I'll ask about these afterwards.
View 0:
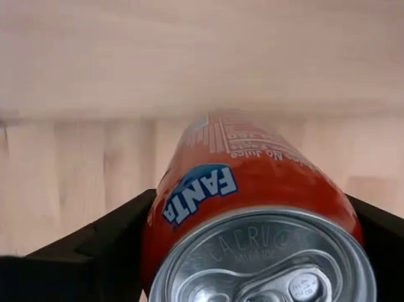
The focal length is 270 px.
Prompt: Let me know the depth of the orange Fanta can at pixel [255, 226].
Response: 0.055 m

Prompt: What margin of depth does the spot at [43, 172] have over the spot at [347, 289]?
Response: 0.213 m

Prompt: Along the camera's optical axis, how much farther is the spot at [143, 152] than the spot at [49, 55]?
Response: 0.052 m

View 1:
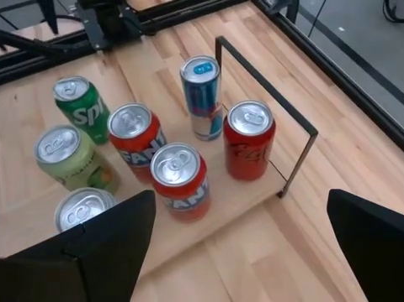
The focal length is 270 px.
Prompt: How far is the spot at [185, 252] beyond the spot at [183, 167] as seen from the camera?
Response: 0.112 m

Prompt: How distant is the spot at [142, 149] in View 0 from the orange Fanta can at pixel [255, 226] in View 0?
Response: 0.213 m

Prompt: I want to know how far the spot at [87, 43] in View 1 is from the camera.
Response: 0.662 m

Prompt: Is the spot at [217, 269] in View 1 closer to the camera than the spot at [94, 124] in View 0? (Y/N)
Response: N

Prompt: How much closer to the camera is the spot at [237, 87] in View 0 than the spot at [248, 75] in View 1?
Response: 0.398 m

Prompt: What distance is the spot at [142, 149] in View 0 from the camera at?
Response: 0.257 m

